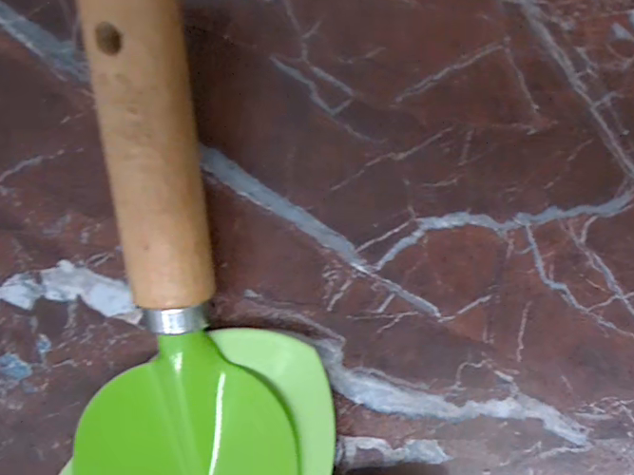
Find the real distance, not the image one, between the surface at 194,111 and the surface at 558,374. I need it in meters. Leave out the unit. 0.132
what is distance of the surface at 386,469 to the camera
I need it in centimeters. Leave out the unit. 20.3
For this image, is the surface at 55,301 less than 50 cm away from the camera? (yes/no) yes
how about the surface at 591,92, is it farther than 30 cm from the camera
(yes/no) no
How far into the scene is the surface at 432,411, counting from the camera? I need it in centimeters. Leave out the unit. 19.7
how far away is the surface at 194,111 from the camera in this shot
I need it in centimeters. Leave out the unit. 21.2
